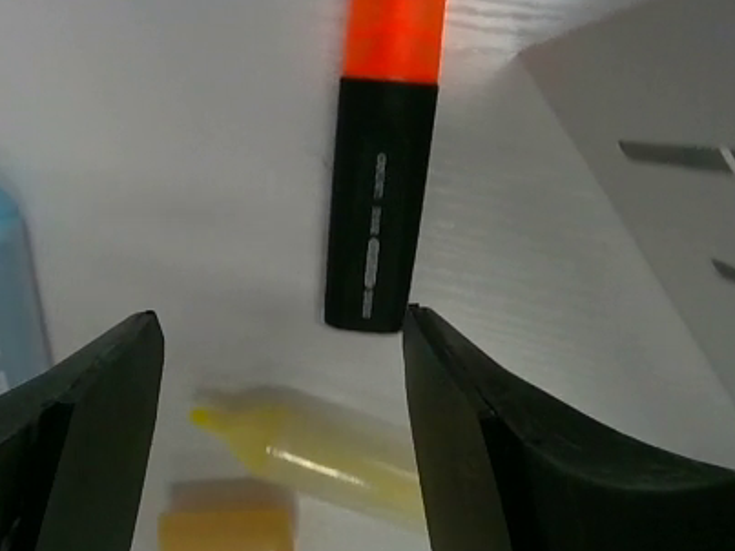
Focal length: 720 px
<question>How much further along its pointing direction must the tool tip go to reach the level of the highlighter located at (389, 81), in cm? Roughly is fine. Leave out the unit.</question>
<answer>7</answer>
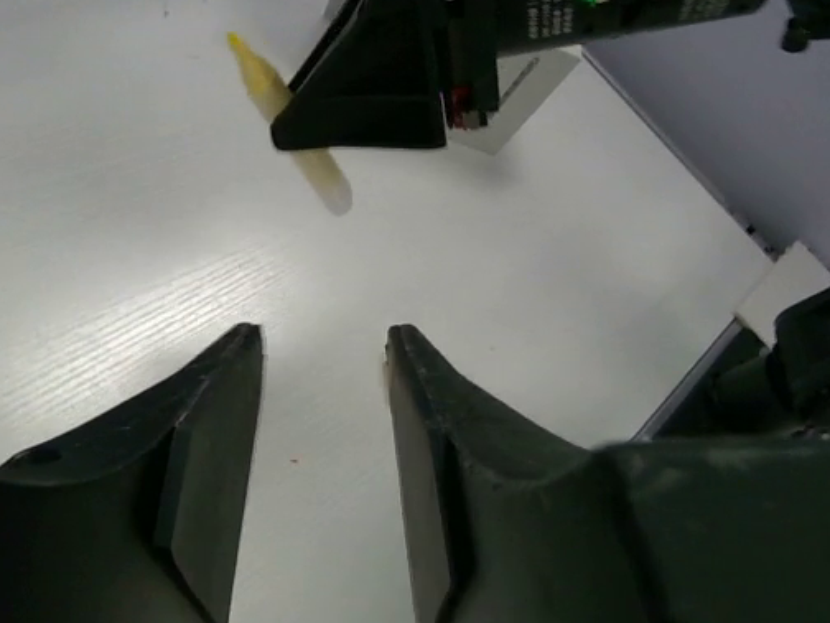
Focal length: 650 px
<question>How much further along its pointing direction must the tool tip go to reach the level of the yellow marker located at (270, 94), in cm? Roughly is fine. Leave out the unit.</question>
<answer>16</answer>
